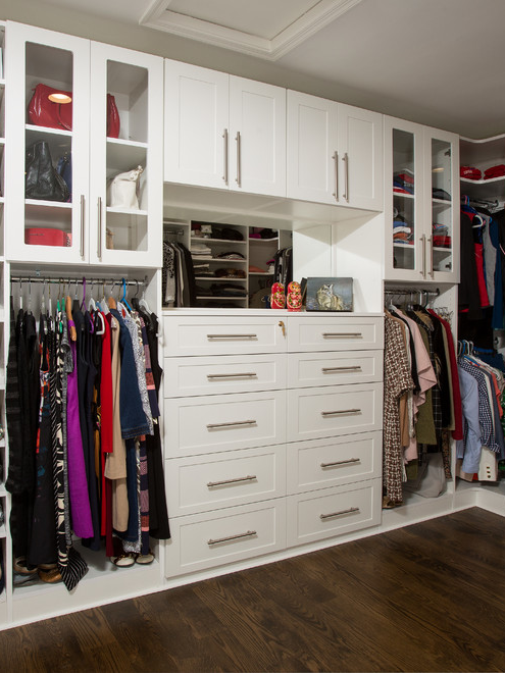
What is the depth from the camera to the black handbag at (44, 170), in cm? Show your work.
Opposite edges: (45, 141), (45, 200)
True size across the line of sight ≈ 24.4 cm
Size in pixels = 200 − 141 = 59 px
Focal length ≈ 530 px
Distance from the camera = focal length × true size / size in pixels = 530 × 24.4 / 59 = 219.2 cm
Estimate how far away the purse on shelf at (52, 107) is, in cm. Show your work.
Opposite edges: (44, 84), (44, 127)
True size across the line of sight ≈ 17.9 cm
Size in pixels = 127 − 84 = 43 px
Distance from the camera = focal length × true size / size in pixels = 530 × 17.9 / 43 = 220.6 cm
